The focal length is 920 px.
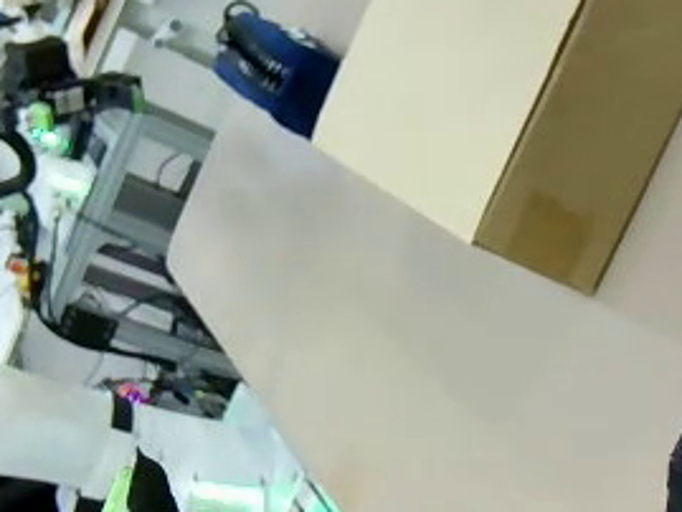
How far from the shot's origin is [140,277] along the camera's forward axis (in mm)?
3058

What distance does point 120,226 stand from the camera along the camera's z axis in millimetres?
2433

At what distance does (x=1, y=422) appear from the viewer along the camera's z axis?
83.9 centimetres

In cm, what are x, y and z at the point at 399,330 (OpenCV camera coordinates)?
(4.0, 5.3, 64.2)

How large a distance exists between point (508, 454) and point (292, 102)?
1.334ft

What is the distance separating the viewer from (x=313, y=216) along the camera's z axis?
2.684ft

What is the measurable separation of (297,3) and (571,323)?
0.660 m

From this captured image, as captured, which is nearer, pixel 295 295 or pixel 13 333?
pixel 295 295

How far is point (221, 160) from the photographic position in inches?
42.72

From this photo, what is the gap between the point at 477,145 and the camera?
0.465m

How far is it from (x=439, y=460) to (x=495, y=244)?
0.538 feet

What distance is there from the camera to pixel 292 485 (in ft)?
3.173

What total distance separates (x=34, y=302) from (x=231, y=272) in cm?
166.9

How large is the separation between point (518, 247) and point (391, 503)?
20.9cm

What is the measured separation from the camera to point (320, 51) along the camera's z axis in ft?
2.648

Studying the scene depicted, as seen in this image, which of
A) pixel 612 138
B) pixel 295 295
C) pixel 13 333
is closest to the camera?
pixel 612 138

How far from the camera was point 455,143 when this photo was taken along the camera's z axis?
0.484 m

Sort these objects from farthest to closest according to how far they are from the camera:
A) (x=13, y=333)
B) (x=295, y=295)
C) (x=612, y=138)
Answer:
(x=13, y=333), (x=295, y=295), (x=612, y=138)

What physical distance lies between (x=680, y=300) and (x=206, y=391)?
2.319 meters

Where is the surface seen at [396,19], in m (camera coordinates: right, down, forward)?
(0.036, -0.158, 0.601)

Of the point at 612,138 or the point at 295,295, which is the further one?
the point at 295,295

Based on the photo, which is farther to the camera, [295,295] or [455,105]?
[295,295]

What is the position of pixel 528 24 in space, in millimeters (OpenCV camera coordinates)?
(98, -121, 464)
